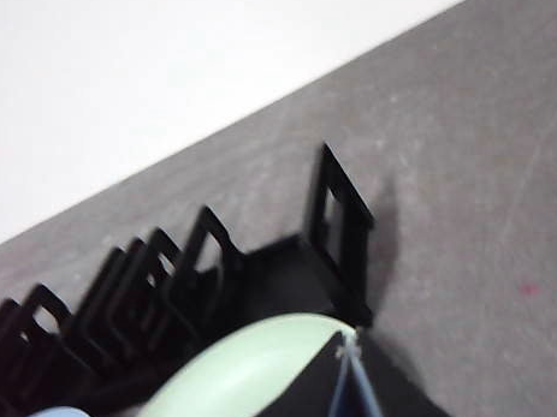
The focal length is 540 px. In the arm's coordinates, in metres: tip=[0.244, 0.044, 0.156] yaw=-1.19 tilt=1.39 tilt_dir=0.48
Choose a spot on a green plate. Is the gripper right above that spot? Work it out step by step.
Green plate: at (238, 387)
Spot straight below the gripper: below the image
Offset right in the image ≈ -0.125 m
Offset up in the image ≈ 0.121 m
Image right, in the arm's axes = (cos(yaw), sin(yaw)) = (cos(-1.19), sin(-1.19)) = (0.372, -0.928)
Image up, in the arm's axes = (-sin(yaw), cos(yaw)) = (0.928, 0.372)
Move = offset right · image right + offset up · image up = -0.125 · (0.372, -0.928) + 0.121 · (0.928, 0.372) = (0.066, 0.161) m
Target = tip + move = (0.244, 0.044) + (0.066, 0.161) = (0.310, 0.205) m
Length of the move = √(0.066² + 0.161²) = 0.174 m
Lined up (within 0.02 m)? 0.174 ≥ 0.02, so no
